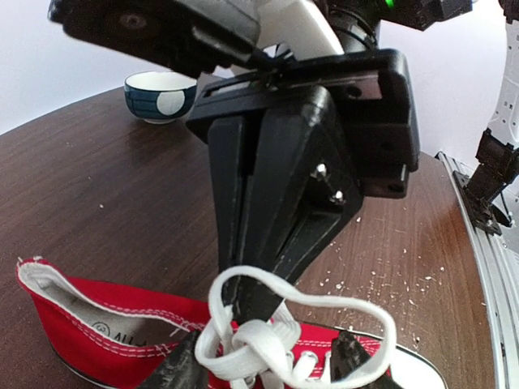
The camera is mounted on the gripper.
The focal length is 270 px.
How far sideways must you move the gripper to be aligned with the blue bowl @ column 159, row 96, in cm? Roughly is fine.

From here, 15 centimetres to the left.

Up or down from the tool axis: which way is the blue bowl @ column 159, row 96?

The gripper should go up.

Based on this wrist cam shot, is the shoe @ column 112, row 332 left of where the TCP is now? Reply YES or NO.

YES.

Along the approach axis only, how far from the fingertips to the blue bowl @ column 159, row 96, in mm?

294 millimetres from the fingertips.

